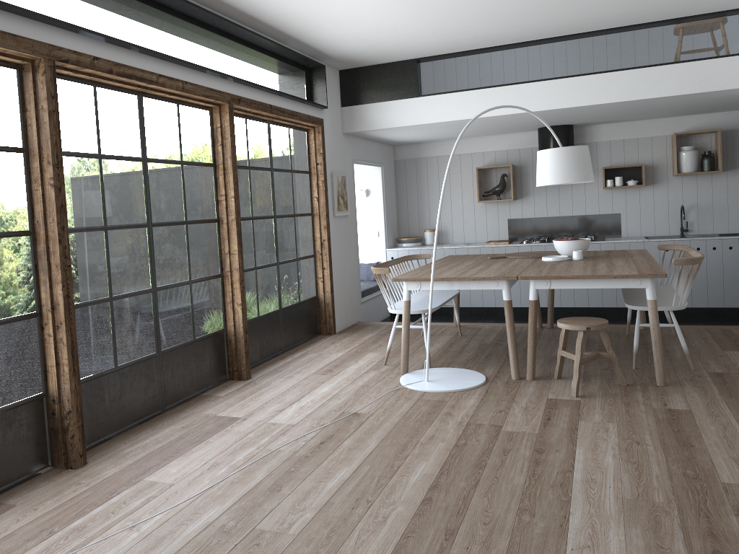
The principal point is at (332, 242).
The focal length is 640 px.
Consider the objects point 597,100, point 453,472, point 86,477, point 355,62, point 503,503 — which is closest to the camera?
point 503,503

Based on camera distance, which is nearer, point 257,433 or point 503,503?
point 503,503

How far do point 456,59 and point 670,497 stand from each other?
4963mm

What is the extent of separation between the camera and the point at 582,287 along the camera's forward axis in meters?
4.40

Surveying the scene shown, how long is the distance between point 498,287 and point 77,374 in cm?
286

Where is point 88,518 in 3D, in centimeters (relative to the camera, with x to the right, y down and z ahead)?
(-108, 122, 282)

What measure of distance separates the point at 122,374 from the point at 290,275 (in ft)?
7.87

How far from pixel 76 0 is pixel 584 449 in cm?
373

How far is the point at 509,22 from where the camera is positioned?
18.4 ft

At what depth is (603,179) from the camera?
7.63m

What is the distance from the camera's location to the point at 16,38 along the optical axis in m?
3.14

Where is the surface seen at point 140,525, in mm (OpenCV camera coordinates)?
(-817, 1206, 2720)

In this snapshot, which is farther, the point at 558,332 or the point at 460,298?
the point at 460,298

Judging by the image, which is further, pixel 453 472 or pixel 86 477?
pixel 86 477

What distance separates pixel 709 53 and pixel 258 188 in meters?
4.25

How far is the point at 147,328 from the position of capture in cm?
419

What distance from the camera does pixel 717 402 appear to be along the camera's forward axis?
3817 mm

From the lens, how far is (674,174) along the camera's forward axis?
739 centimetres

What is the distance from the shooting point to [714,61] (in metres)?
5.69

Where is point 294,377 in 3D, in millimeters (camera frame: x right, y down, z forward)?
(-301, 1062, 5021)

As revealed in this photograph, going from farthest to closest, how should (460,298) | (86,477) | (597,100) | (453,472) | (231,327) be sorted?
(460,298) → (597,100) → (231,327) → (86,477) → (453,472)

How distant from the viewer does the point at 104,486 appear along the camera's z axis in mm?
3150

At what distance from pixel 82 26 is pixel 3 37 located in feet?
2.36
